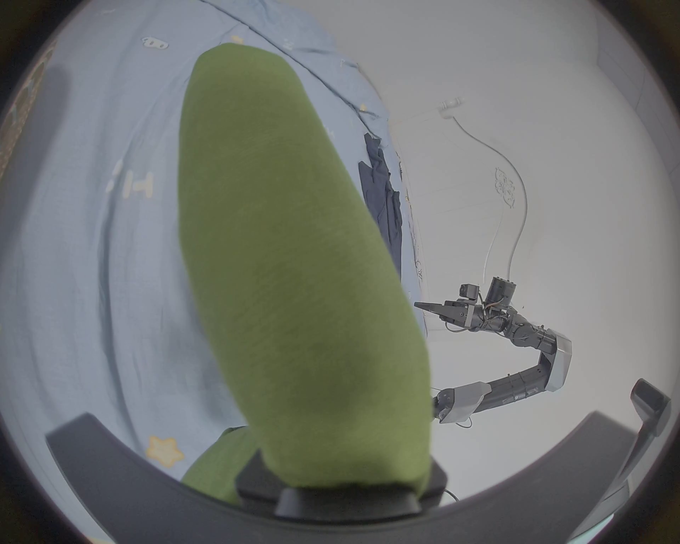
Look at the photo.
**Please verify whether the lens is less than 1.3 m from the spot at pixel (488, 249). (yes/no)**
yes

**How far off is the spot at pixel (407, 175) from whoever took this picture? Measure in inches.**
39.4 in

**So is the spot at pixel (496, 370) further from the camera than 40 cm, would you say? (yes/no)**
yes

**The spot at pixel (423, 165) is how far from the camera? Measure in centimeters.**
93.5 cm

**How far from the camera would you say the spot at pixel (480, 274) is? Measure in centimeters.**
75.1 cm

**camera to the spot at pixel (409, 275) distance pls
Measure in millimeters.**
773 mm

